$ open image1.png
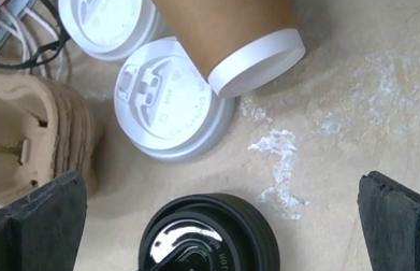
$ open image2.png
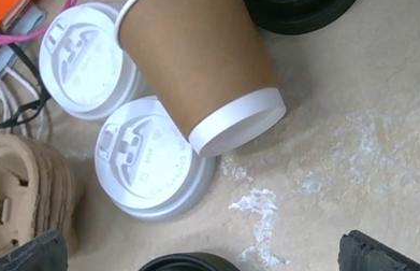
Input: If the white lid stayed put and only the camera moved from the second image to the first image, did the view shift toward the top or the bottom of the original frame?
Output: the bottom
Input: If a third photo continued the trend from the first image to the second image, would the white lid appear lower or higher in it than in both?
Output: lower
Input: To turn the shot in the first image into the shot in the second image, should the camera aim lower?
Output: no
